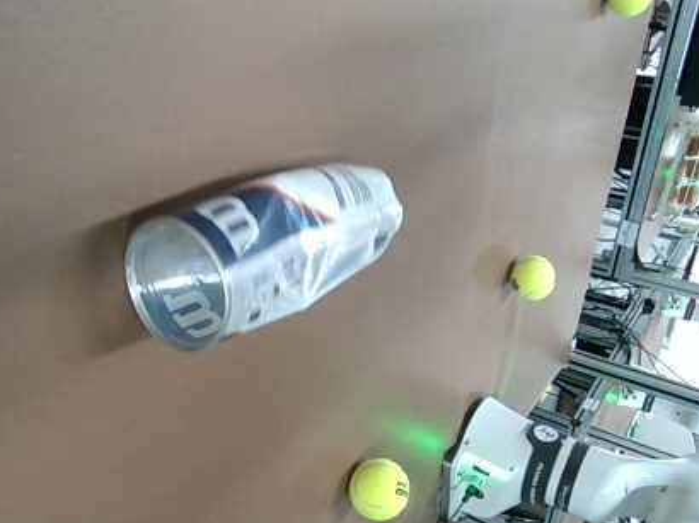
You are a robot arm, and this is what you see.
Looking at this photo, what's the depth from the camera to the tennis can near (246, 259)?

15.0 inches

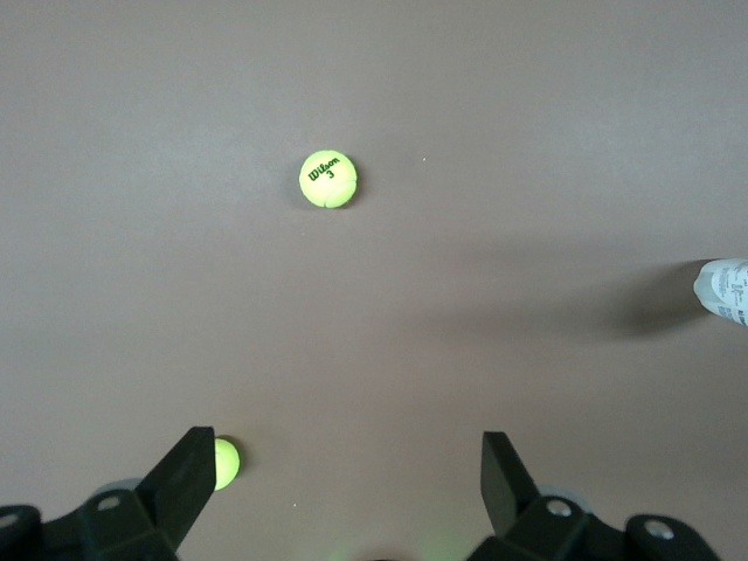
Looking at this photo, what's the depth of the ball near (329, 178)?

20.6 inches

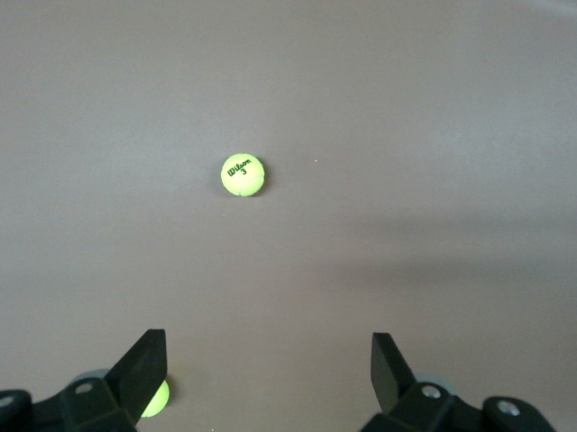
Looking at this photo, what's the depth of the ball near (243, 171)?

21.2 inches

